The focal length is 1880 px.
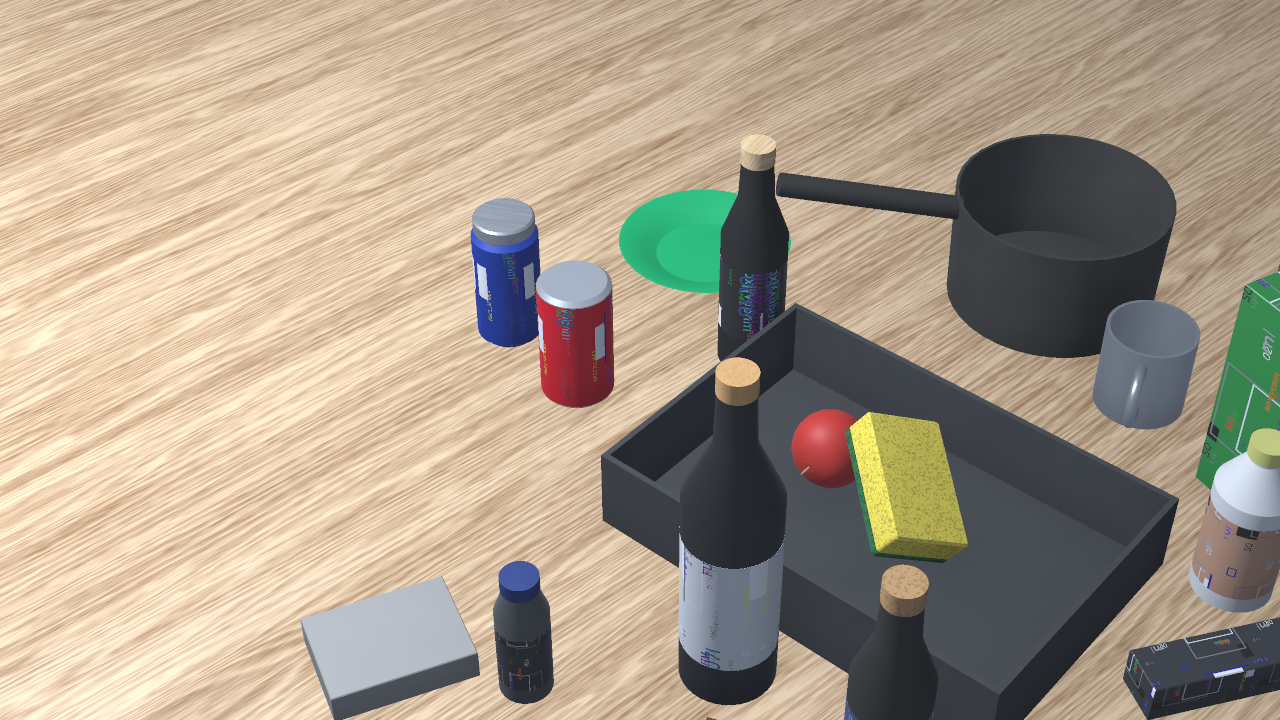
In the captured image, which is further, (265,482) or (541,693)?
(265,482)

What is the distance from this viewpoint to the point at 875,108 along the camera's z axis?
2.05 meters

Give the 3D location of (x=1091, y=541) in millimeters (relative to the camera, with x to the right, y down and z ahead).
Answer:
(372, 149, 1547)

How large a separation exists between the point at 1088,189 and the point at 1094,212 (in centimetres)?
2.5

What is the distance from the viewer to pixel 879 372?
1637 millimetres

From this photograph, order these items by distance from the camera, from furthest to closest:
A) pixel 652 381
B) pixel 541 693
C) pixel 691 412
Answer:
pixel 652 381, pixel 691 412, pixel 541 693

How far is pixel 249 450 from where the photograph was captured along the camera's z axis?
1641 millimetres

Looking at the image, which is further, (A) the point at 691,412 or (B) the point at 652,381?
(B) the point at 652,381

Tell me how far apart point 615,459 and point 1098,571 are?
0.40 m

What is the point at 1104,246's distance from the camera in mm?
1849

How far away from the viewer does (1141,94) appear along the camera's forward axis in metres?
2.07

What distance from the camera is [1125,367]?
1.62 metres

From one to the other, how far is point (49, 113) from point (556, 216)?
59.4 centimetres

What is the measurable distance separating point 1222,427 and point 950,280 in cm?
32.4

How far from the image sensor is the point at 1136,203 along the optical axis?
1793 millimetres

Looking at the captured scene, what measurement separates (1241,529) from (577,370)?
56.9 centimetres

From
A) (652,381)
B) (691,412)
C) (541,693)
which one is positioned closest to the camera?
(541,693)

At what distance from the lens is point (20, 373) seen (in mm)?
1721

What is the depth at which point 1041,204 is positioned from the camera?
6.070 ft

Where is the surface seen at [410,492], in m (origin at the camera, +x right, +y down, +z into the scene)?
(-0.195, 0.113, 1.600)

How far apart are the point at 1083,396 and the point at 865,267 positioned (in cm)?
26.1

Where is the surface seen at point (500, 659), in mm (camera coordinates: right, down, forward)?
(-104, 224, 1405)
